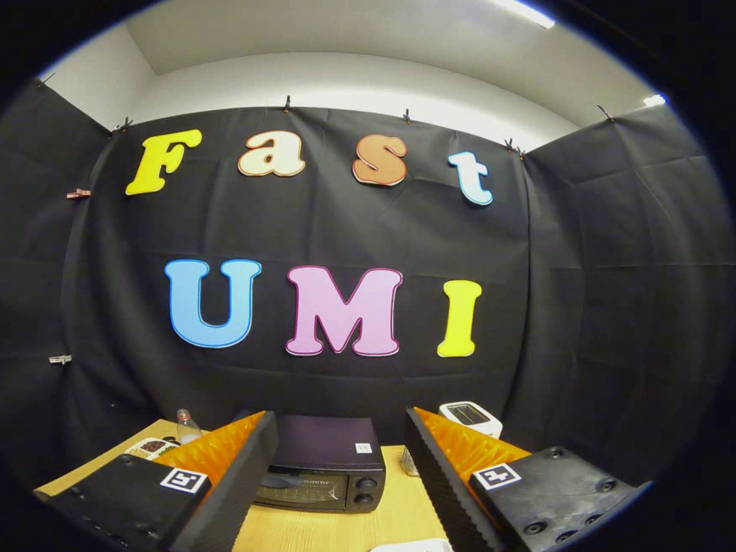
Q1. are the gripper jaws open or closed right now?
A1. open

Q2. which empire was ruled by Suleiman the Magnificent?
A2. the Ottoman Empire

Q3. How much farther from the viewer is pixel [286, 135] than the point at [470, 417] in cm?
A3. 19.6 cm.

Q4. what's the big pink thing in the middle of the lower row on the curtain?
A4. It's a cutout of the letter M.

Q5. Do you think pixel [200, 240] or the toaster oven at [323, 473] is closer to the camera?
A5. The toaster oven at [323, 473].

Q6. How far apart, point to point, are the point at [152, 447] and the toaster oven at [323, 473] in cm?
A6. 56.8 cm.

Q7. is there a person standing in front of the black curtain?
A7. no, nobody there

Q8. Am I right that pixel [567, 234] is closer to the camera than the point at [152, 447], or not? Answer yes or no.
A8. No.

